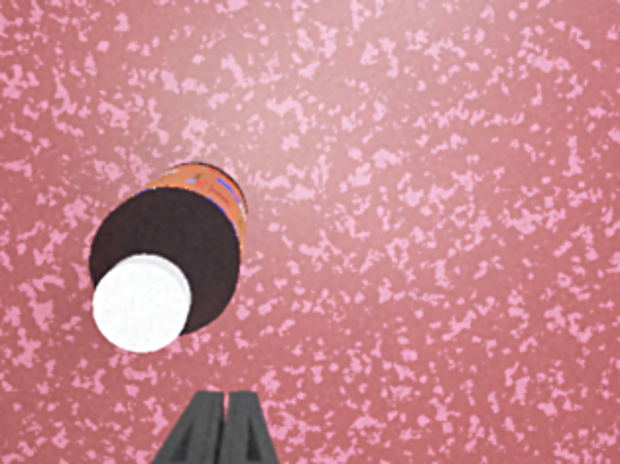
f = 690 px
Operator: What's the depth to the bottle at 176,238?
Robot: In this image, the depth of the bottle at 176,238 is roughly 254 mm.
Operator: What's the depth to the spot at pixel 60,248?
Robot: In this image, the depth of the spot at pixel 60,248 is roughly 409 mm.
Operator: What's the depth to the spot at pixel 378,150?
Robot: In this image, the depth of the spot at pixel 378,150 is roughly 410 mm.
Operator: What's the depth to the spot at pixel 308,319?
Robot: In this image, the depth of the spot at pixel 308,319 is roughly 427 mm.
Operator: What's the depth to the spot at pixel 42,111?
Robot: In this image, the depth of the spot at pixel 42,111 is roughly 393 mm.
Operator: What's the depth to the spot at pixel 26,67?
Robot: In this image, the depth of the spot at pixel 26,67 is roughly 388 mm.
